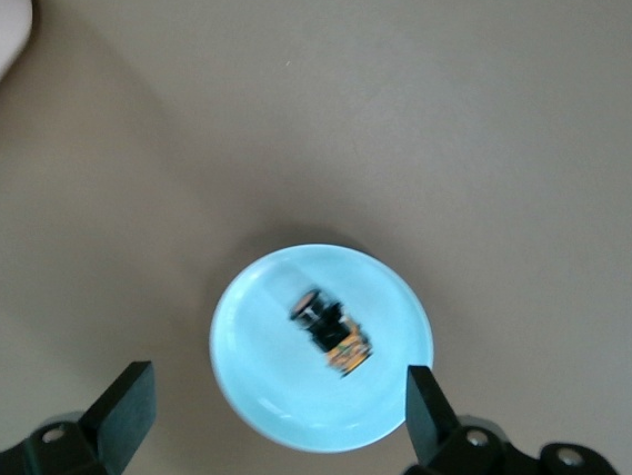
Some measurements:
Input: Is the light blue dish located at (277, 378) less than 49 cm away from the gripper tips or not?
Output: yes
